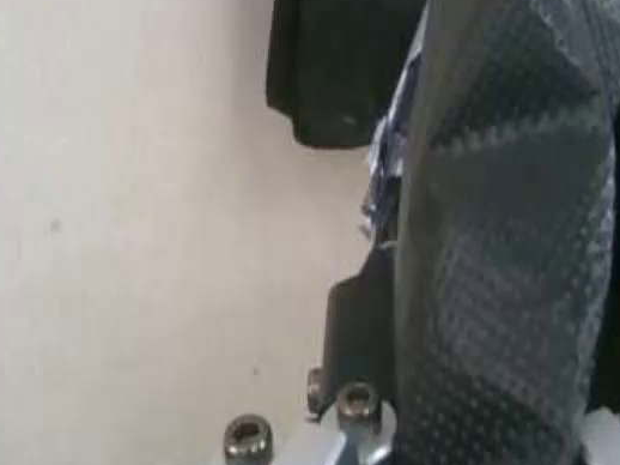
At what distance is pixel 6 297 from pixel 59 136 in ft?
0.32

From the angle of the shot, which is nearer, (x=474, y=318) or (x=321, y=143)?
(x=474, y=318)

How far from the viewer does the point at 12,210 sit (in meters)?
0.38

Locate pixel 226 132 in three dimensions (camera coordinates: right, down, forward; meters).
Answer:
(-0.052, -0.048, 0.382)

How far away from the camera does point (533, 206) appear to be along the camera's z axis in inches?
2.78

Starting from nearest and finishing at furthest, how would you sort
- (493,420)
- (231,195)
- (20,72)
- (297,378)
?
(493,420) → (20,72) → (231,195) → (297,378)

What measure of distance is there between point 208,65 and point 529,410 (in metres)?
0.32

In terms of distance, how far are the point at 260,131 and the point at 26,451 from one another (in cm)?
25.1

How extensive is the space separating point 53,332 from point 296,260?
16.9 centimetres

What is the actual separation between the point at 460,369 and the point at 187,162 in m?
0.33

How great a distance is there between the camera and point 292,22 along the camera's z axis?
0.31m

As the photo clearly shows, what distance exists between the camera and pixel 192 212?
400 millimetres

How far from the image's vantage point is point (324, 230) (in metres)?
0.43

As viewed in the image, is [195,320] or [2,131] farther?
[195,320]

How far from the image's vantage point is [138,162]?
1.240 ft

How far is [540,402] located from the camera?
0.07 metres

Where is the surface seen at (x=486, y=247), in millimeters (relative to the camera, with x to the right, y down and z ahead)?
(22, 1, 72)

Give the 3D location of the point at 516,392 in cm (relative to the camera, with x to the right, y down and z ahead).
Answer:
(2.4, 1.4, 6.7)

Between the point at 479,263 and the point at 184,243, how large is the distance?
1.160ft

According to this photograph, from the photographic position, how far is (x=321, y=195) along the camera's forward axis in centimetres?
41.5

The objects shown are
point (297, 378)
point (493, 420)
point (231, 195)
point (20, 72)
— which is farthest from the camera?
point (297, 378)

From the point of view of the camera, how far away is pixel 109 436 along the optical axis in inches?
18.12

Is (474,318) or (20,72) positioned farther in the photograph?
(20,72)
